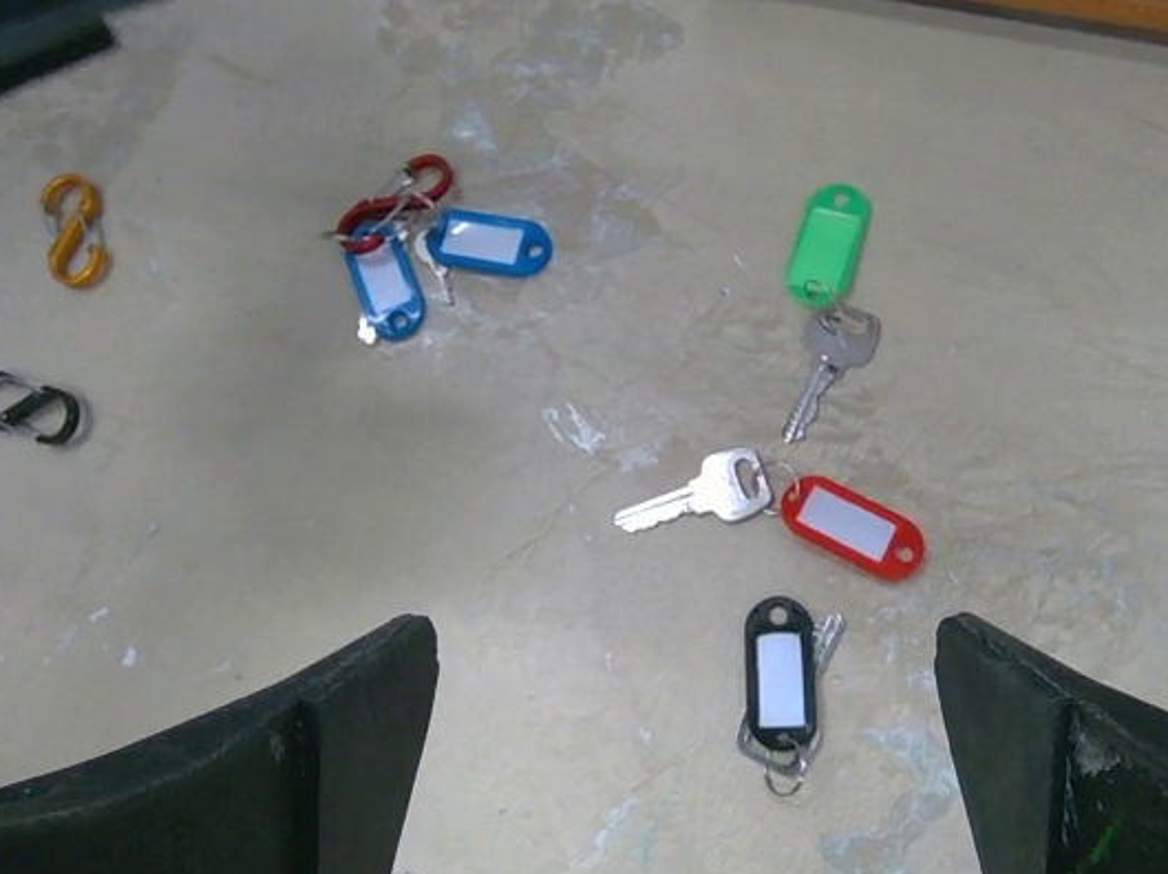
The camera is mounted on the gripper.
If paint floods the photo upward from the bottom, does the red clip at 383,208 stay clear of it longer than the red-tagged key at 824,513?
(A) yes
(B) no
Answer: (A) yes
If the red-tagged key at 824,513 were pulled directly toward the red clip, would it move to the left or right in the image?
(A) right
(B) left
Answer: (B) left
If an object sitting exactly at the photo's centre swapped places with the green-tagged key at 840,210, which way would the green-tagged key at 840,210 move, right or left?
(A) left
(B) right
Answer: (A) left
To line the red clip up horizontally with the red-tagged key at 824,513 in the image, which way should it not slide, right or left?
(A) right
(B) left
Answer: (B) left
